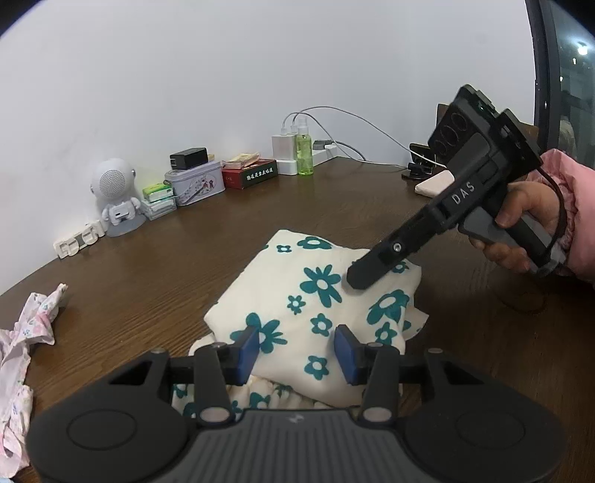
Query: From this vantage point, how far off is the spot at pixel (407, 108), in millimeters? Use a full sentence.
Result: Looking through the camera, the spot at pixel (407, 108) is about 972 mm away.
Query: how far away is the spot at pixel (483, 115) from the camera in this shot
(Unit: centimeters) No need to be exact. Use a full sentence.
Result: From where the picture was taken, the spot at pixel (483, 115) is about 15 cm away.
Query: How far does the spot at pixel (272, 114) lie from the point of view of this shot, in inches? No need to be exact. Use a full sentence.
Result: Relative to the camera, the spot at pixel (272, 114) sits at a depth of 24 in.
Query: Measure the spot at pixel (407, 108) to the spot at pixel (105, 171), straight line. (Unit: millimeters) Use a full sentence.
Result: The vector from the spot at pixel (407, 108) to the spot at pixel (105, 171) has a length of 1106 mm.
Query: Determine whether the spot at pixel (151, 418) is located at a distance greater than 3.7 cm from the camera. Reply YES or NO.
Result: YES.
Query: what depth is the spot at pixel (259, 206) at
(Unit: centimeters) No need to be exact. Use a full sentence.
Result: The z-distance from the camera to the spot at pixel (259, 206) is 43 cm.
